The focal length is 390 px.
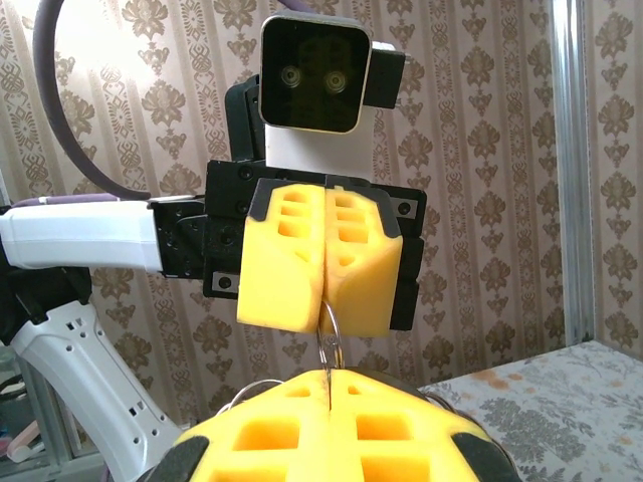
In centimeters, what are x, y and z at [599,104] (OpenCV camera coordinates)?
(51.2, -25.3, 72.3)

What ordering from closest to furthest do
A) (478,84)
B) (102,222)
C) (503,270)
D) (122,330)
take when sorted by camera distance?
(102,222), (122,330), (478,84), (503,270)

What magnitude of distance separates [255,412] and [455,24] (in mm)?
811

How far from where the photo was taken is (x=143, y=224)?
0.290 meters

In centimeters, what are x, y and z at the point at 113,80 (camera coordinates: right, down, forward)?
(-33.7, -25.5, 61.8)

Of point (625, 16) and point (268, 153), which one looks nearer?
point (268, 153)

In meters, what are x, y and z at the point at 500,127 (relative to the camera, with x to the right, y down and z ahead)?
(0.343, -0.221, 0.757)

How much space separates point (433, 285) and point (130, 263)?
0.602 m

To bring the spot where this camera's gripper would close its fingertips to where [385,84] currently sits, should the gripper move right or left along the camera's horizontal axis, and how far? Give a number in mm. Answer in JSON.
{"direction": "right", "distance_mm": 25}

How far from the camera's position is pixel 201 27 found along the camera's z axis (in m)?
0.631

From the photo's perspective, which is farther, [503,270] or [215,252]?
[503,270]

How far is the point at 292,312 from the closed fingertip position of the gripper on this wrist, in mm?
22

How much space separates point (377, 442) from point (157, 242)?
26.0 cm

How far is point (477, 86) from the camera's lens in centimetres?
73.7

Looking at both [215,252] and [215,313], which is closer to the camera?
[215,252]

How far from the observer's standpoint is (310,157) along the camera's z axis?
18.4cm

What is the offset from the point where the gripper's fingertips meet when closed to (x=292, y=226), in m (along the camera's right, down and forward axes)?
(-0.011, -0.040, 0.031)

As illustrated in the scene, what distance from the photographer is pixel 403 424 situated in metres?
0.072

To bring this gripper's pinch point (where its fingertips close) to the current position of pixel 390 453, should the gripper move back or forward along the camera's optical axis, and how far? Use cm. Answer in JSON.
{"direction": "back", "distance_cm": 3.4}

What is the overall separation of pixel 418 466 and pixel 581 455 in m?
0.602

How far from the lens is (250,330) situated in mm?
715

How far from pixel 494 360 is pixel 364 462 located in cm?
87.8

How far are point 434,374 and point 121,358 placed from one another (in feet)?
2.012

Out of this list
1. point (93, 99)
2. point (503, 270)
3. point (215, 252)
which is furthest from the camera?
point (503, 270)

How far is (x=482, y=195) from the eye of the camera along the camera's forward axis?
2.526 ft

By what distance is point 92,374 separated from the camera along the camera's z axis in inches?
14.56

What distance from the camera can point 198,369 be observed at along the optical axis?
70.6 centimetres
